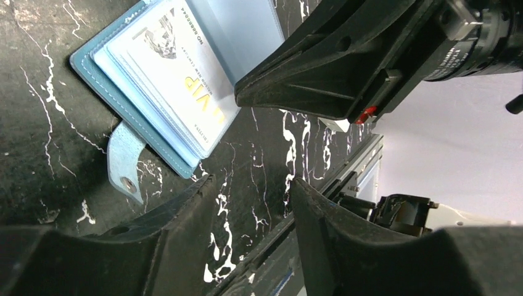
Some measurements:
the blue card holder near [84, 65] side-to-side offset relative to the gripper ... 8cm left
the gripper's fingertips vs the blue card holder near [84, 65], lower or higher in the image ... lower
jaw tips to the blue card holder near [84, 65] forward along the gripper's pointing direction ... 3cm
